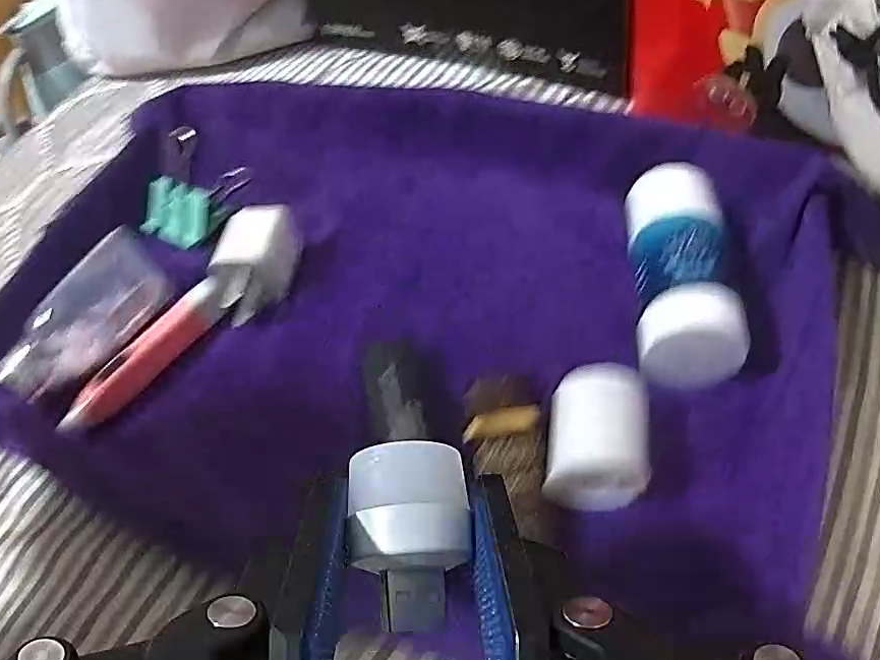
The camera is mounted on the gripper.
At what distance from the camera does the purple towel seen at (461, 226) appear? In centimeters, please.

I'd estimate 26.1 cm.

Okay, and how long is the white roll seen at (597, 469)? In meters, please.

I'd guess 0.044 m.

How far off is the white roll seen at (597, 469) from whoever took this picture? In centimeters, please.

Around 16.4 cm.

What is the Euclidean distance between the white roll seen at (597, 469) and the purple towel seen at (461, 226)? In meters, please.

~0.131 m

